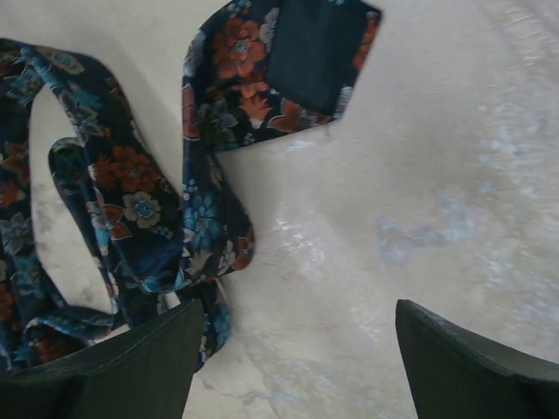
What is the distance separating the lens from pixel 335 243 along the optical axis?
0.235 m

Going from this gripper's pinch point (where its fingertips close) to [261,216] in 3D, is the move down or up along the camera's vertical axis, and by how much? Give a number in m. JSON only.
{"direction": "up", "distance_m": 0.033}

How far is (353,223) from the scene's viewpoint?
0.230 metres

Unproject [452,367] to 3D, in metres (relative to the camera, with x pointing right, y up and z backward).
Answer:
(0.041, -0.037, -0.087)

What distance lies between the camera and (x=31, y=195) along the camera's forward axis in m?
0.314

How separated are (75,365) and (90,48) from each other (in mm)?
258

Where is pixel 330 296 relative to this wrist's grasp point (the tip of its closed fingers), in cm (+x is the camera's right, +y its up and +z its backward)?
(2.6, -1.8, -9.6)

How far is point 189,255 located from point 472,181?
0.157 m

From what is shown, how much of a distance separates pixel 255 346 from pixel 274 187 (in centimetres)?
11.4

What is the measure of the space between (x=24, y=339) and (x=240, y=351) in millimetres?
170

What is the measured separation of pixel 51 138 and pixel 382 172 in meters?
0.248

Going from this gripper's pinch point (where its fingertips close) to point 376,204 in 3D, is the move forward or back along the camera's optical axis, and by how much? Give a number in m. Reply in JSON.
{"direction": "forward", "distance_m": 0.077}

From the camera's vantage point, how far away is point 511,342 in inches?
8.22

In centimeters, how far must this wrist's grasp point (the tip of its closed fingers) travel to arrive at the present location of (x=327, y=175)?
10.6

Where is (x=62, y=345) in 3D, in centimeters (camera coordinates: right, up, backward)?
(-17.3, -10.8, -31.0)

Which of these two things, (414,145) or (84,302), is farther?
(84,302)

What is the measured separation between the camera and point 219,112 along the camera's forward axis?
0.230 m

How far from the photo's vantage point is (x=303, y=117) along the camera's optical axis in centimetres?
22.5

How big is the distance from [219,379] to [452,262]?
0.609 ft

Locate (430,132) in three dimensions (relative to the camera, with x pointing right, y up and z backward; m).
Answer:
(0.084, 0.043, -0.207)

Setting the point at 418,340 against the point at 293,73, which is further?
the point at 293,73

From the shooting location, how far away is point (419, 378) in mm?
111

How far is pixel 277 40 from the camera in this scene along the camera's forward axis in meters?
0.212

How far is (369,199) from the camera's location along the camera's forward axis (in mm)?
224

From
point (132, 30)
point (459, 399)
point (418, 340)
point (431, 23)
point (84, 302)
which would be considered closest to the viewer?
point (459, 399)

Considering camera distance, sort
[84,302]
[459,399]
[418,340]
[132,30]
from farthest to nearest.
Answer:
1. [84,302]
2. [132,30]
3. [418,340]
4. [459,399]

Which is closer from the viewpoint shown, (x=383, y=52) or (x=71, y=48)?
(x=383, y=52)
